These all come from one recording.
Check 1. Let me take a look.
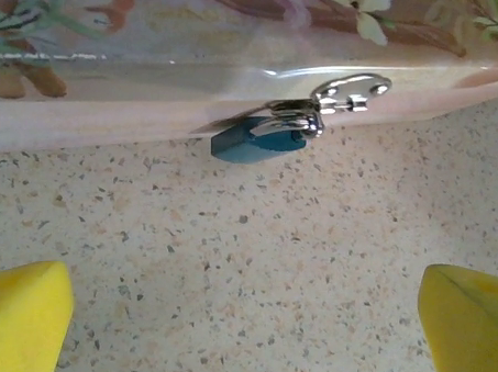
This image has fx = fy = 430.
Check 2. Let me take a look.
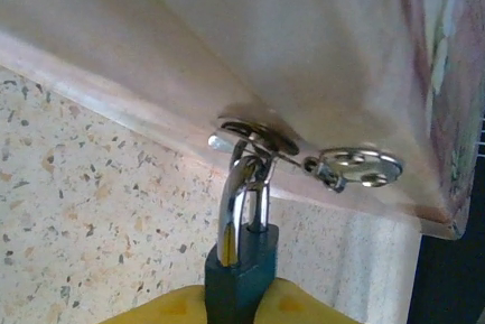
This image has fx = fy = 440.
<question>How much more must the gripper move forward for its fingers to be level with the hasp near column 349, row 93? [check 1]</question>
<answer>3.5 centimeters in the pointing direction.</answer>
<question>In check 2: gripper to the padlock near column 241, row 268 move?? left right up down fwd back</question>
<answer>Roughly 0.2 centimeters right, 1.7 centimeters up and 0.5 centimeters back.</answer>
